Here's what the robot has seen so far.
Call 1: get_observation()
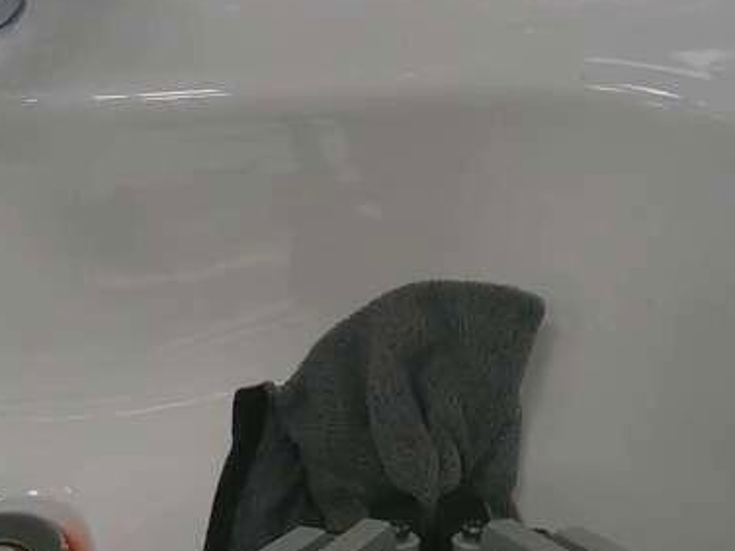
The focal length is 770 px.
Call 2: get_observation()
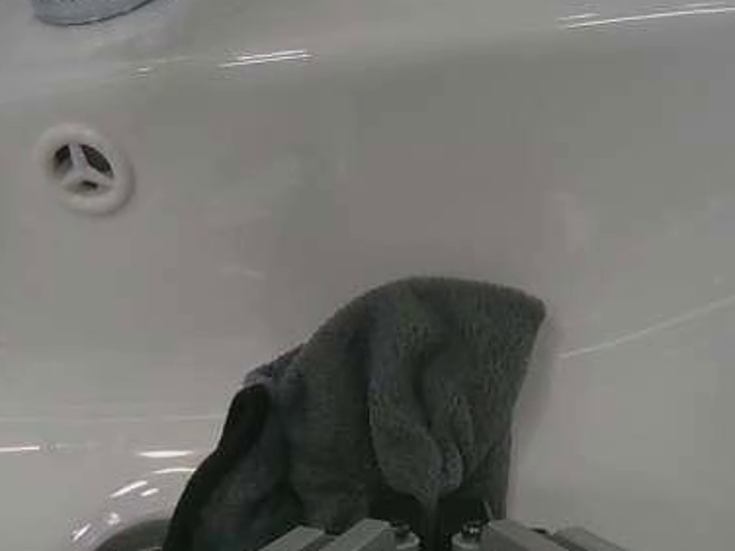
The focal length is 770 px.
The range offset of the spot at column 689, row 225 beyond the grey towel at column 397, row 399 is 27 millimeters.
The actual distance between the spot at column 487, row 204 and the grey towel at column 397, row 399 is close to 62 millimeters.
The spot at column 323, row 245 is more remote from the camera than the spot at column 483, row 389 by 32 millimeters.
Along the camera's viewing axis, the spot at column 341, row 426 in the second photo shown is 186 millimeters out.
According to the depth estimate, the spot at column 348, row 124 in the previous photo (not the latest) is 224 millimeters from the camera.
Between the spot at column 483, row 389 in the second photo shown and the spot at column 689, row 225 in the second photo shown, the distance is 75 millimeters.
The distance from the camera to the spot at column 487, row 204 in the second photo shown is 210 millimeters.
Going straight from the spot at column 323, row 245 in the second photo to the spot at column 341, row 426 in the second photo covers 60 millimeters.
